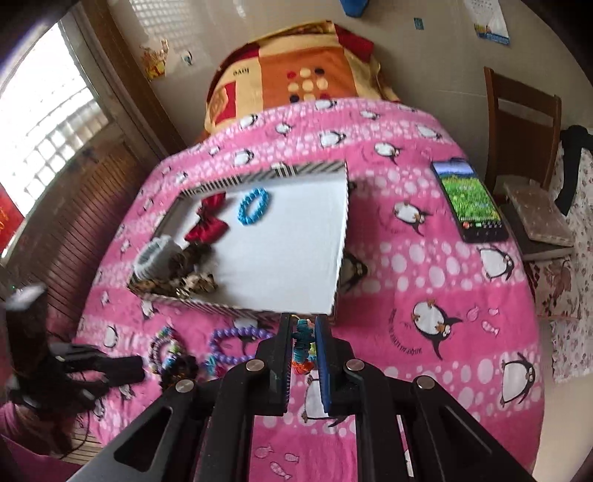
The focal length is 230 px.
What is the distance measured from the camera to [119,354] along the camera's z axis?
0.27m

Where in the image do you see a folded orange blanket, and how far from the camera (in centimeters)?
[297,74], 47.0 centimeters

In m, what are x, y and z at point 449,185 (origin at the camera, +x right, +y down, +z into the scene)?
(0.217, -0.114, 0.265)

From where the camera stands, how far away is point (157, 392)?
8.76 inches

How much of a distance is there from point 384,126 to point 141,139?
2.909ft

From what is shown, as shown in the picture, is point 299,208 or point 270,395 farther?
point 299,208

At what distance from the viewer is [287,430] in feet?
0.56

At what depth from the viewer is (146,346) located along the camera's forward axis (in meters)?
0.27

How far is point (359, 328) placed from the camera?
0.21 metres

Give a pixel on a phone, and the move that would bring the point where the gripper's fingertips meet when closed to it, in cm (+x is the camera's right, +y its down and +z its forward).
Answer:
(471, 200), offset (23.6, -12.3, 11.2)

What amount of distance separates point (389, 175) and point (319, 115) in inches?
9.84

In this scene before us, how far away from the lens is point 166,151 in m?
0.78

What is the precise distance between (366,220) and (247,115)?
1.551 feet

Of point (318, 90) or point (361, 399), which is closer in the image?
point (361, 399)

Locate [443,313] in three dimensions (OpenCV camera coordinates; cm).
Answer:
(14.2, 5.0, 19.0)

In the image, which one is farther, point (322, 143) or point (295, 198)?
point (322, 143)

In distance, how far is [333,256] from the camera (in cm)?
26.2

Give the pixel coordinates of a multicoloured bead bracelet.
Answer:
(302, 345)

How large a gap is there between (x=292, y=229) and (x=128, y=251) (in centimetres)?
39.8

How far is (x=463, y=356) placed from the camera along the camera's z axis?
0.16 m

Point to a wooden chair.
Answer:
[523,122]

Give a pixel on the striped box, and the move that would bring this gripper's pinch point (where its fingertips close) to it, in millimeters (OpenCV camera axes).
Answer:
[343, 237], offset (47, -64, 112)
